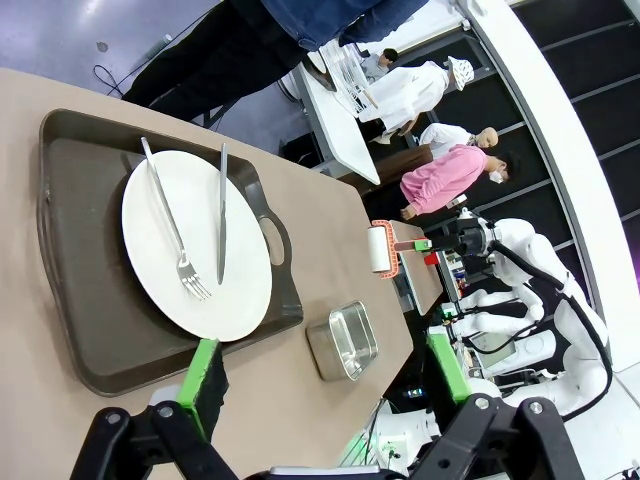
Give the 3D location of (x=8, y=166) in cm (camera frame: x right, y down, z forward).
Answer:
(-29.1, -7.4, 24.5)

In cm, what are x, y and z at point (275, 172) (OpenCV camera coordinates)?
(-9.1, -15.1, 74.2)

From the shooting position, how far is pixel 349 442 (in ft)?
1.95

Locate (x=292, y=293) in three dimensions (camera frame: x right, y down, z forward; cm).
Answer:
(-4.4, 7.9, 59.2)

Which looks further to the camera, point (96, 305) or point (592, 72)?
point (592, 72)

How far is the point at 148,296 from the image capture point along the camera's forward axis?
353mm

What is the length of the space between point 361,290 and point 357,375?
0.34m

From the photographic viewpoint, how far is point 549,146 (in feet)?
12.24

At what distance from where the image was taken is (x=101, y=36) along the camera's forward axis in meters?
1.42

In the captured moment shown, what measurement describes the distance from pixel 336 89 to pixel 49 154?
1.42 metres

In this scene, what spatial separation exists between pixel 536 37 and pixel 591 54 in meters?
0.81

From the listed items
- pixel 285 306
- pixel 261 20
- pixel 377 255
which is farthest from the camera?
pixel 261 20

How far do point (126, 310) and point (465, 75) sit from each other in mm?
2821

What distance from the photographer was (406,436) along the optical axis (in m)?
0.95

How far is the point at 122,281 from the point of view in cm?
33.1

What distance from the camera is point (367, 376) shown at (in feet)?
2.51

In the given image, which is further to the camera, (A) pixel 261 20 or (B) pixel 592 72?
(B) pixel 592 72

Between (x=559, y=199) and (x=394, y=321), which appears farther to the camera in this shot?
(x=559, y=199)

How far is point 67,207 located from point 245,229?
0.28 m

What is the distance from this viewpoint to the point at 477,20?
154.86 inches

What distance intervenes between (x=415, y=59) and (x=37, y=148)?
16.878 ft

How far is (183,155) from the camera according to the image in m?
0.45

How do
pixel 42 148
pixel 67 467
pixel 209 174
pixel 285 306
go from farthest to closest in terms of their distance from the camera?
pixel 285 306 → pixel 209 174 → pixel 42 148 → pixel 67 467
